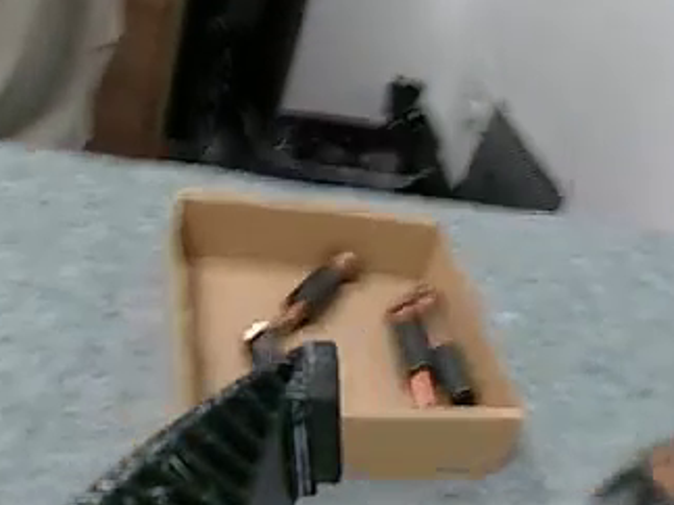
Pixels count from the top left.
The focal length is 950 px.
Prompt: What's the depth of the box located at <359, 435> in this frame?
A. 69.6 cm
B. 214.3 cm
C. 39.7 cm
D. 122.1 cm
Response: C.

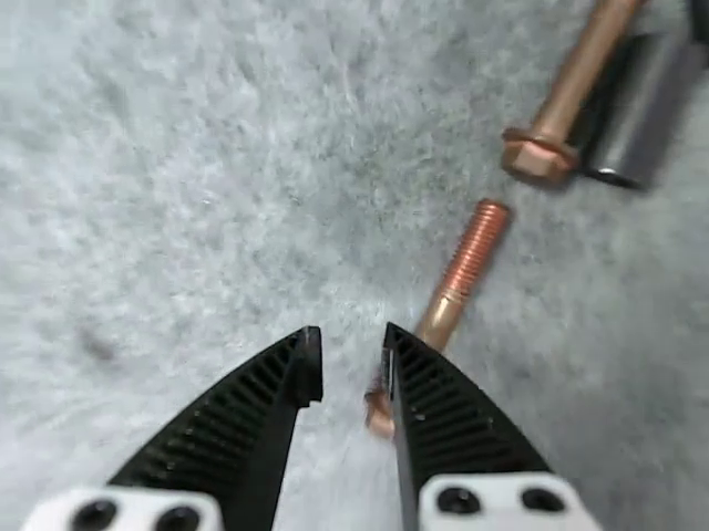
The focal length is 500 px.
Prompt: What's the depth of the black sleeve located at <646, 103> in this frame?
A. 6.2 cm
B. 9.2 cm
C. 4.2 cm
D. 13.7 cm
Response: D.

